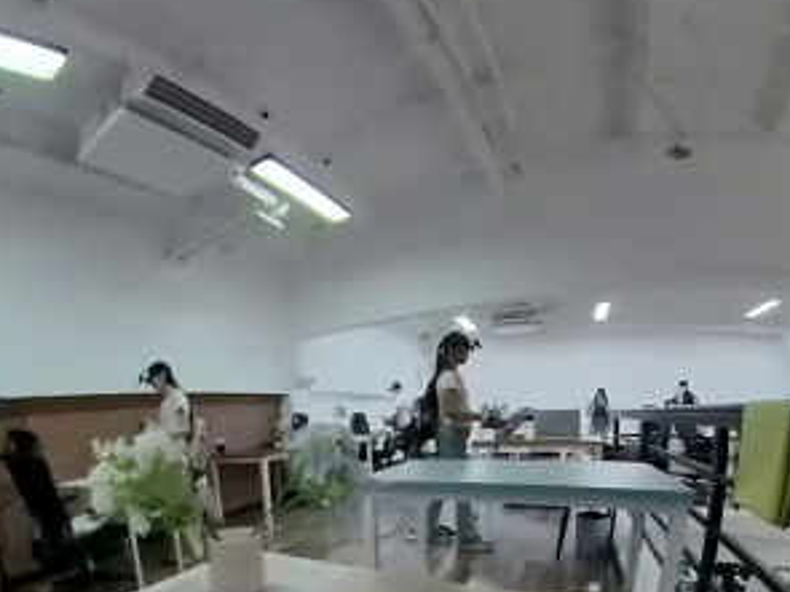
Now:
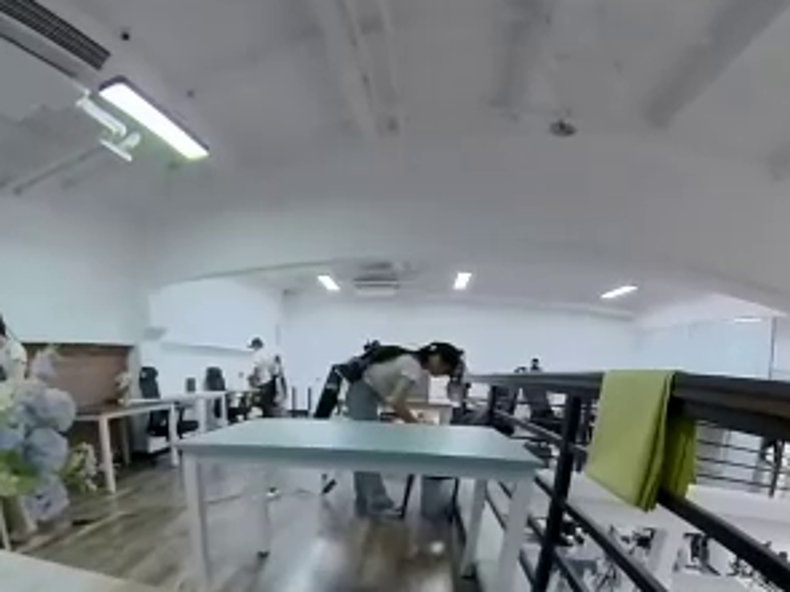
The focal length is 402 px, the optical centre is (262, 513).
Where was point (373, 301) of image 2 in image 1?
[513, 339]
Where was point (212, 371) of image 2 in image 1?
[357, 415]
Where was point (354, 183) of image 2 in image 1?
[487, 227]
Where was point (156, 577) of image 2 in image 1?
out of view
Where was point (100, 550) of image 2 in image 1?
hidden
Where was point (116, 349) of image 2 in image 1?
[271, 398]
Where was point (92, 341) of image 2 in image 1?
[249, 391]
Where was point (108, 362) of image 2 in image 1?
[265, 410]
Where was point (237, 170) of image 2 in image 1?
[376, 227]
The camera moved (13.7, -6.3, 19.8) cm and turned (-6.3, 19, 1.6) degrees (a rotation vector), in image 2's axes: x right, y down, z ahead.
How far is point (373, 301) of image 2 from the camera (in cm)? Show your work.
Same point in image 1: (513, 339)
Lens distortion: too large to triangulate
Depth by eye ~ 437.0 cm
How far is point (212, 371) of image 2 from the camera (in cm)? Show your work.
Same point in image 1: (357, 415)
Lens distortion: small
With the camera's turn undone = (357, 415) rotated by (6.3, -19, -1.6) degrees = (219, 368)
Shift in x = 219 - 212 = 7 px, too small to triangulate
Depth by eye ~ 491.6 cm
